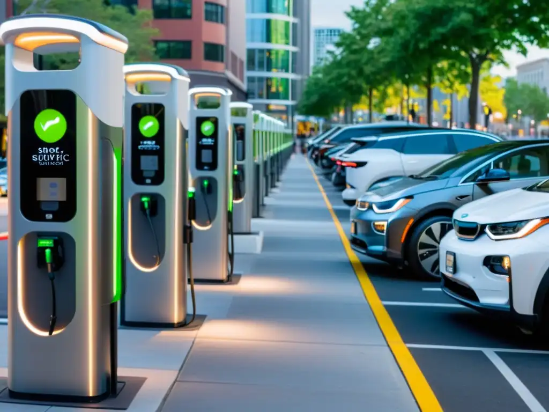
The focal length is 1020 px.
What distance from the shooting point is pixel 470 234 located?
27.6 ft

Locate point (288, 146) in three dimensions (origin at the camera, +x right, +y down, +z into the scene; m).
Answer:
(0.90, -3.96, 67.19)

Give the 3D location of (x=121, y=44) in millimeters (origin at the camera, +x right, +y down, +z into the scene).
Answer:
(-900, -951, 5973)

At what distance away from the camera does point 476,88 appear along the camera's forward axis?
110 ft

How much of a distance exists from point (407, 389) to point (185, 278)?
261cm

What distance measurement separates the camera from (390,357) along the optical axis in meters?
7.61

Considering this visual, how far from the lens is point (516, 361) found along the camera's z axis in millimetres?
7590

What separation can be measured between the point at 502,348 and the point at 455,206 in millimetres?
3729

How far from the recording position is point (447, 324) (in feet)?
29.8

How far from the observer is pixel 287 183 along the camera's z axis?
37.7 meters

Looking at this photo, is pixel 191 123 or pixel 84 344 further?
pixel 191 123

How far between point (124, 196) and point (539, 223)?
132 inches

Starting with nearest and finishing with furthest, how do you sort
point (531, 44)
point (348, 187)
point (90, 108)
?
point (90, 108) < point (348, 187) < point (531, 44)

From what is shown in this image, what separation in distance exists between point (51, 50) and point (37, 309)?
160 cm

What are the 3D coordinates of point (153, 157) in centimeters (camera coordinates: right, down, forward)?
(-100, -40, 838)

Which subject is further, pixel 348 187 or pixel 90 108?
pixel 348 187

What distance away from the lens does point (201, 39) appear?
71.4 meters

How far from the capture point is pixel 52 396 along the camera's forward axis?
19.4ft

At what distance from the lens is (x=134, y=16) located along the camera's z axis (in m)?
57.0

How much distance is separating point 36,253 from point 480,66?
30.6 m

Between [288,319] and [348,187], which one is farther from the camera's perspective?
[348,187]

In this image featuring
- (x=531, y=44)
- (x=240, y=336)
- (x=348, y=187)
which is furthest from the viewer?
(x=531, y=44)

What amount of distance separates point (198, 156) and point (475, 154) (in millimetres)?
3338
